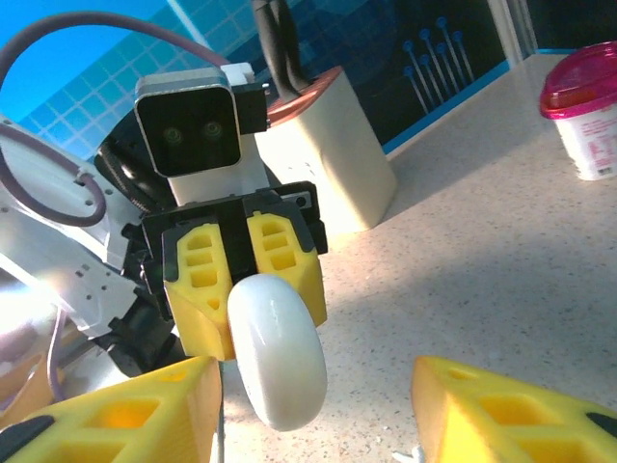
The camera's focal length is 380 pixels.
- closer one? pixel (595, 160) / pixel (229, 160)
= pixel (229, 160)
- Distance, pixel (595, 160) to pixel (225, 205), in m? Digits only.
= 0.378
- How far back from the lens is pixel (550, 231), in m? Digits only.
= 0.376
